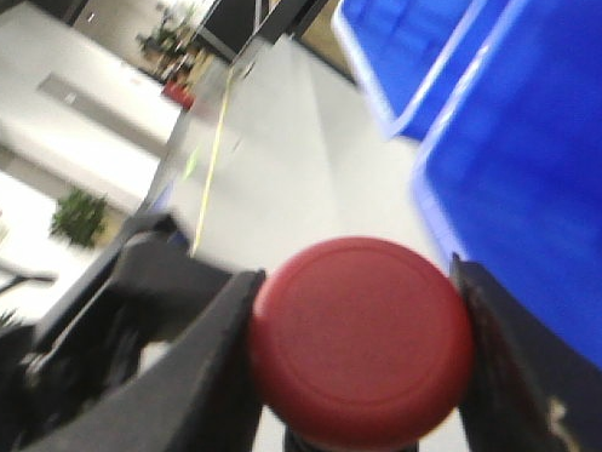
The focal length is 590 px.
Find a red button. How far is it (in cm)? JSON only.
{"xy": [360, 337], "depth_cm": 9.2}
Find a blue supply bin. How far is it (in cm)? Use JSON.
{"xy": [578, 164], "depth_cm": 37.8}
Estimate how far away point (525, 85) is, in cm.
35.2
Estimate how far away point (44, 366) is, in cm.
16.3
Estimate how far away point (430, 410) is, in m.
0.087
